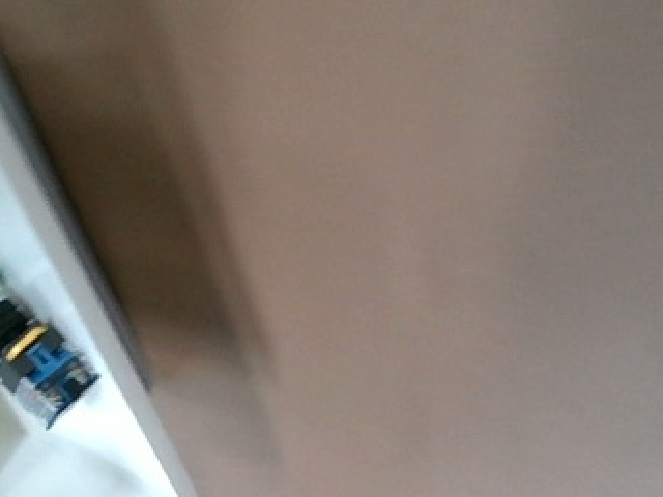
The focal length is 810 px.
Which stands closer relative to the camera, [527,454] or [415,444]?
[527,454]

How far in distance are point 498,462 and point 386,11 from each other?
0.204 meters

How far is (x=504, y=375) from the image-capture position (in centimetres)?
33.0

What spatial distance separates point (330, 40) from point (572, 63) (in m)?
0.091

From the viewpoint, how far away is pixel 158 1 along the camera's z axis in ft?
1.128

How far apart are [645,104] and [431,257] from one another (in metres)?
0.108

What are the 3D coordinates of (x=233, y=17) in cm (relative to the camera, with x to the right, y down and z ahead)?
(-3.9, -9.0, 32.2)

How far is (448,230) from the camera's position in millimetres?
309

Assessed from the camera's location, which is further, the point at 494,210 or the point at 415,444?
the point at 415,444

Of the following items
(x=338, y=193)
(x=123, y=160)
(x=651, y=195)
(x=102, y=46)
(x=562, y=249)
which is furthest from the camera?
(x=123, y=160)

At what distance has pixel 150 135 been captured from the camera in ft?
1.314

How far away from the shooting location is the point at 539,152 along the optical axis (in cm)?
26.7

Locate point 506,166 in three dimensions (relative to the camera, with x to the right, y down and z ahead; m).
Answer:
(0.059, -0.027, 0.278)

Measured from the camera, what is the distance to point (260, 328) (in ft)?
1.409

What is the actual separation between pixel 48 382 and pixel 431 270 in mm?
191

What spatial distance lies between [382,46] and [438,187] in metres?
0.054

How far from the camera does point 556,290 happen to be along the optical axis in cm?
29.1

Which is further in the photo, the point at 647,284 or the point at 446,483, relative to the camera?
the point at 446,483

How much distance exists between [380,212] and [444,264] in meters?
0.033

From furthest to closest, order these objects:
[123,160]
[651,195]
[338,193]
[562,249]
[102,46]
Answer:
[123,160], [102,46], [338,193], [562,249], [651,195]

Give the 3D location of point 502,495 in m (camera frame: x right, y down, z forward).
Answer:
(0.080, 0.116, 0.371)

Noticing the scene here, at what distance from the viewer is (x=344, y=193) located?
1.097 feet

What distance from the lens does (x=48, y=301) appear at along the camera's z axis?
366 millimetres
